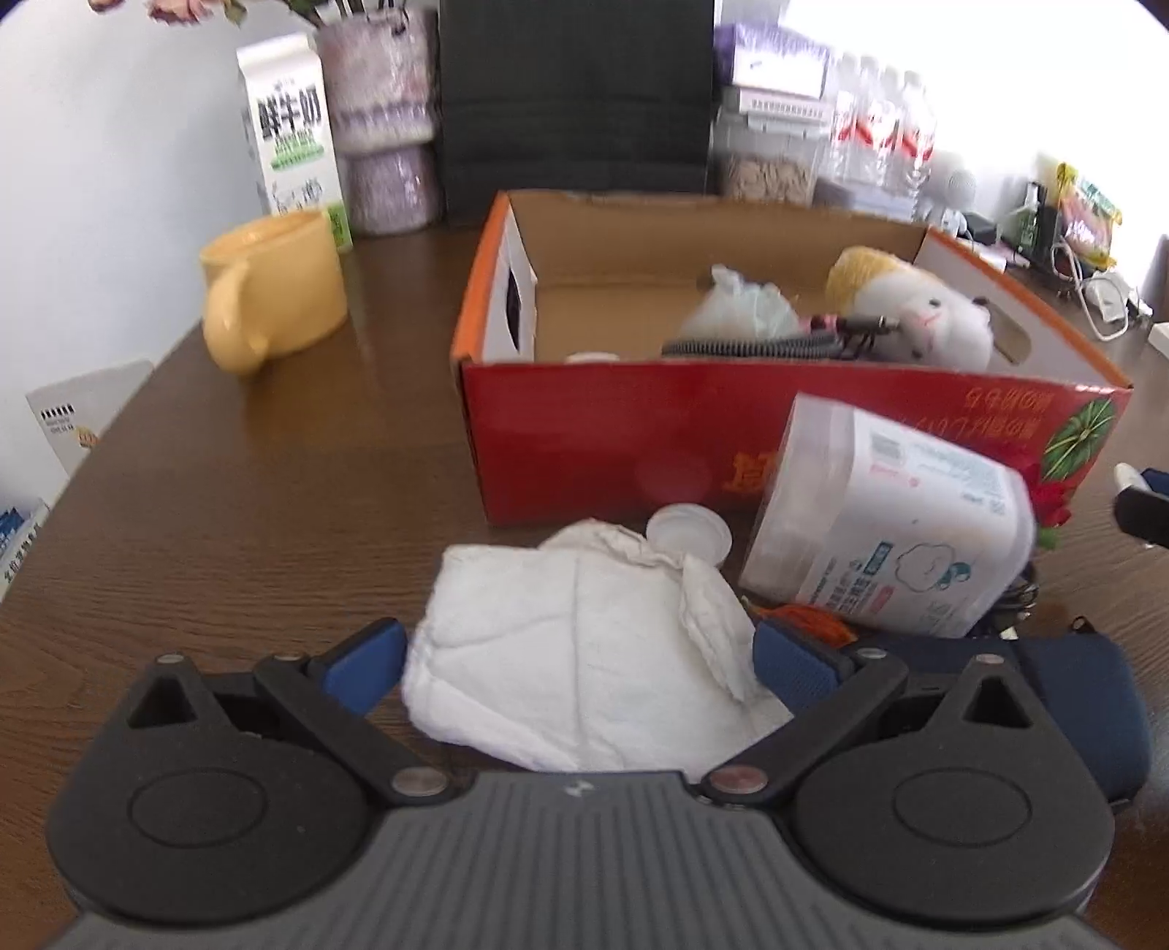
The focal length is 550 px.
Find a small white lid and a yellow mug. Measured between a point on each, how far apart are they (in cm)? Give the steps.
Small white lid: at (691, 534), depth ≈ 18.5 cm
Yellow mug: at (271, 293), depth ≈ 27.8 cm
Gap across the image ≈ 26.2 cm
Depth gap = 27.8 - 18.5 = 9.3 cm
Total distance = sqrt(gap across the image^2 + depth gap^2) = sqrt(26.2^2 + 9.3^2) = 27.8 cm
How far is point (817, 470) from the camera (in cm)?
13.1
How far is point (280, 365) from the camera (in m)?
0.30
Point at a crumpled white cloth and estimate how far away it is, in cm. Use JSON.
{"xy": [556, 622], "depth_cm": 14.3}
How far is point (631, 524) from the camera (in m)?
0.20
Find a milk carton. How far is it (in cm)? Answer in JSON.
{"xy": [293, 132], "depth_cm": 35.8}
